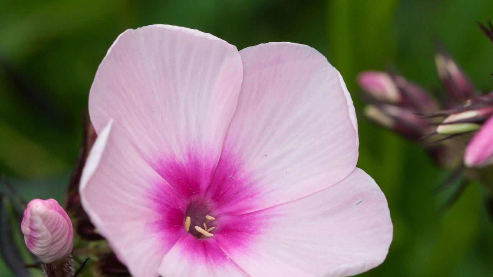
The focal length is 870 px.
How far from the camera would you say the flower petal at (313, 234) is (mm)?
76 mm

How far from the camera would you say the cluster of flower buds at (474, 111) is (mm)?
74 mm

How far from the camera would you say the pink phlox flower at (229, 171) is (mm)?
81 mm

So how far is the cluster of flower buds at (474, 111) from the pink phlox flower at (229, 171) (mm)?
23 mm

